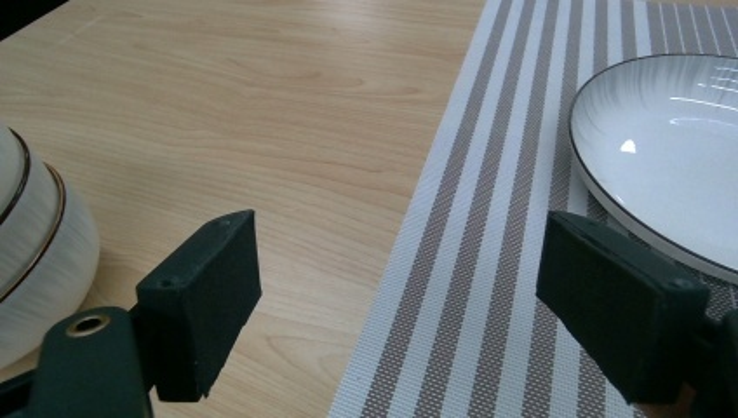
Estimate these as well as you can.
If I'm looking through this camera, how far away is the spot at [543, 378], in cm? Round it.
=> 18
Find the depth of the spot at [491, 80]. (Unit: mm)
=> 313
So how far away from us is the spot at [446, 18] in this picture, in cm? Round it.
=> 38
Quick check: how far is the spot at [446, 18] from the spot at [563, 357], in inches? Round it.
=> 13
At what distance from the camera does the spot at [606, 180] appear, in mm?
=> 236
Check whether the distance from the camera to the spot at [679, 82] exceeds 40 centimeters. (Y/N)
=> N
